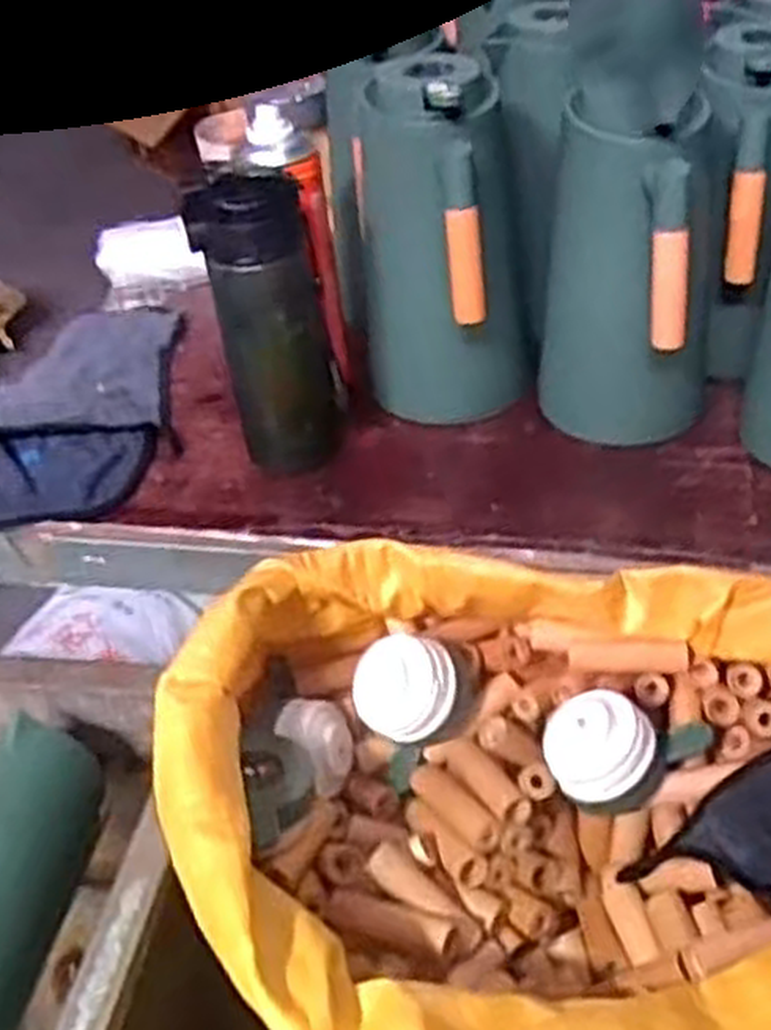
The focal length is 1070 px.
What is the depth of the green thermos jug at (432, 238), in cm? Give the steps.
Edge pixels: (416, 55), (453, 426)
Physical span ≈ 27.6 cm
Span in the image = √((453 − 416)² + (426 − 55)²) = 373 px
Distance = focal length × physical span / span in the image = 1070 × 27.6 / 373 = 79.2 cm
